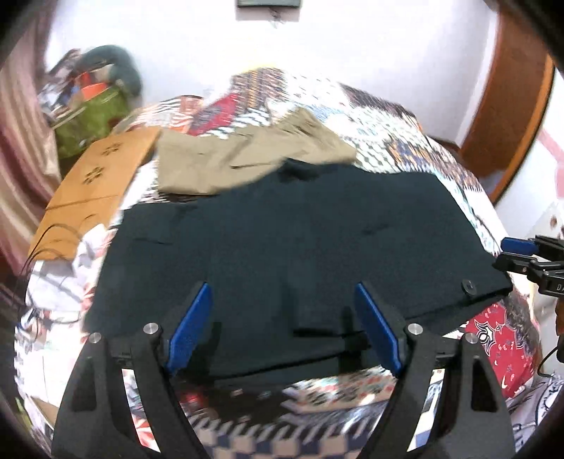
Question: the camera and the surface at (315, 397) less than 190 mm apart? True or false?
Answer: true

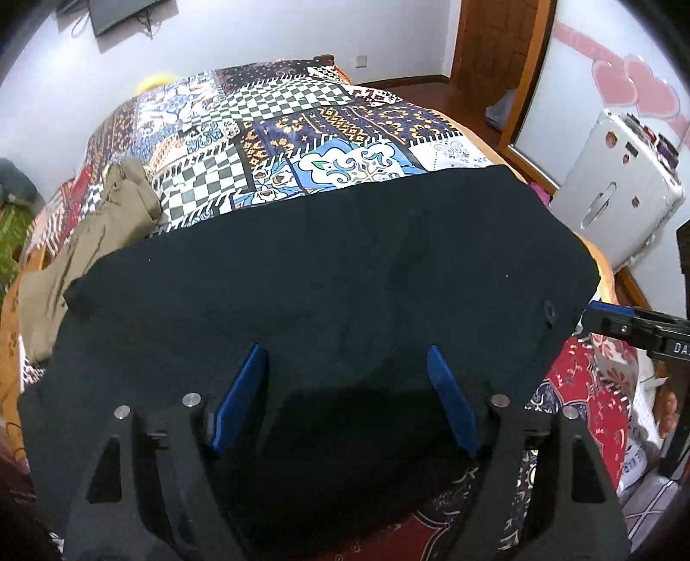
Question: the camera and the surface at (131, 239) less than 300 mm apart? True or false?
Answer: true

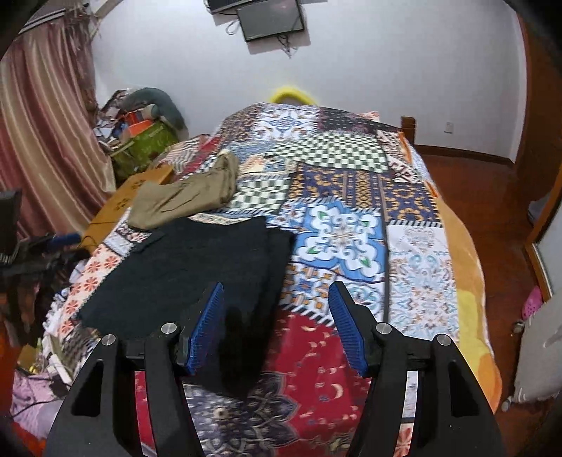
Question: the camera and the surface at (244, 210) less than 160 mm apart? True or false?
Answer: false

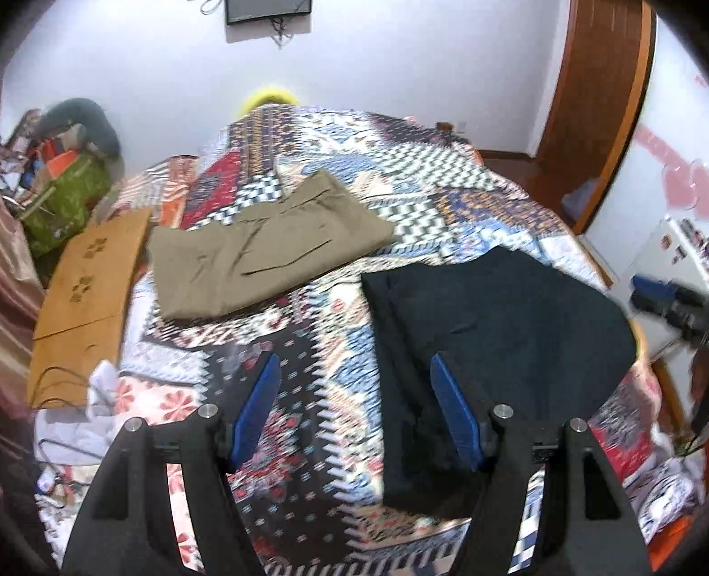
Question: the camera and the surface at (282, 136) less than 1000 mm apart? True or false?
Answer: true

